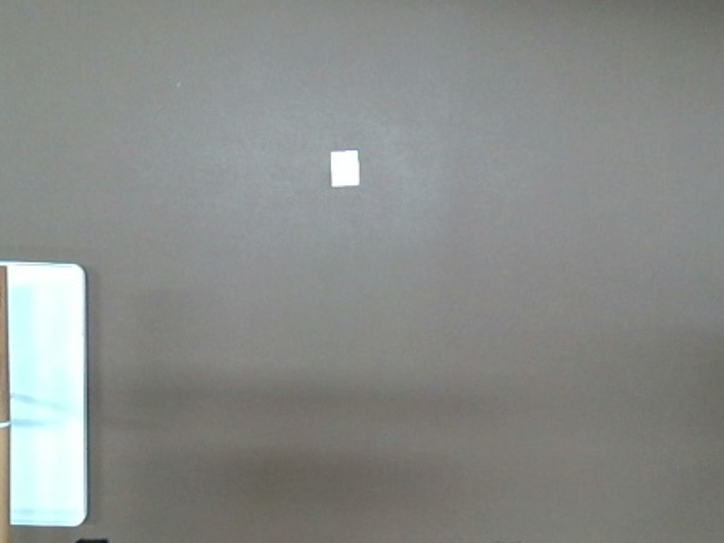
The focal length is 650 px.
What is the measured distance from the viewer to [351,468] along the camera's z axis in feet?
1.92

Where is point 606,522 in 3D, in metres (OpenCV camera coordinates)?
(0.230, 0.237, 0.601)

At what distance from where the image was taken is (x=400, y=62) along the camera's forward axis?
0.58 metres

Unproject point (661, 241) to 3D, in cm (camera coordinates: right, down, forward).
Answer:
(27.2, -2.7, 59.7)

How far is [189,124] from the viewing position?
570 mm

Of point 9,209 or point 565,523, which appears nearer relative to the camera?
point 9,209

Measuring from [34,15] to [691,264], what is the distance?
2.042 ft

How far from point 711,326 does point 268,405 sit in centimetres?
41.4

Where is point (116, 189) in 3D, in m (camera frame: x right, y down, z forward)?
(-0.216, -0.072, 0.568)

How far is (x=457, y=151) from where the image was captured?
0.58 metres

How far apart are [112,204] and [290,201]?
15.6 centimetres

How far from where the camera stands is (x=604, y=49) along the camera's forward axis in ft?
1.94

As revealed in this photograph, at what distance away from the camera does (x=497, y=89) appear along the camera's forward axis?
1.919 feet

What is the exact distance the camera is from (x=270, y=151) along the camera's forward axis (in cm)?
57.5

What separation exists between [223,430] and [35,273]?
8.49 inches

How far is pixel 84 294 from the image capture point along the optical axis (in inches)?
22.20

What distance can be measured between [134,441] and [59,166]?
0.25m

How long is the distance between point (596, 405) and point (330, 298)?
0.870ft

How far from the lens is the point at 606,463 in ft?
1.97
